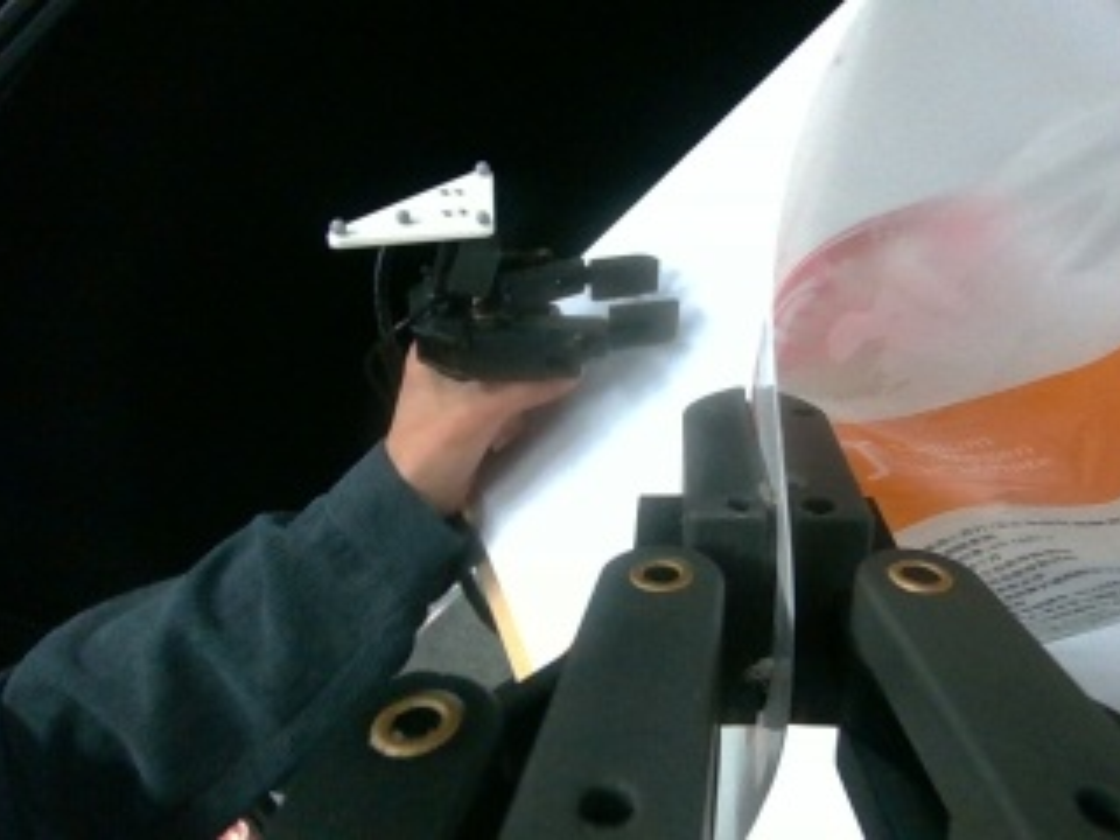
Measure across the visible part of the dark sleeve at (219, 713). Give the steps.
Physical size ≈ 13.4 cm
Opposite edges: (134, 592), (271, 786)
Apparent size = √((271 − 134)² + (786 − 592)²) = 237 px
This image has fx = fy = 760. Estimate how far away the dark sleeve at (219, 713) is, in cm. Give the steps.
Depth = focal length × physical size / apparent size = 760 × 13.4 / 237 = 43.0 cm
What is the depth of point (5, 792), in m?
0.368
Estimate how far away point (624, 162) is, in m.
0.919
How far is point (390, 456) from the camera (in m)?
0.413
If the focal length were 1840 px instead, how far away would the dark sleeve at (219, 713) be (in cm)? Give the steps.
Depth = focal length × physical size / apparent size = 1840 × 13.4 / 237 = 104.0 cm
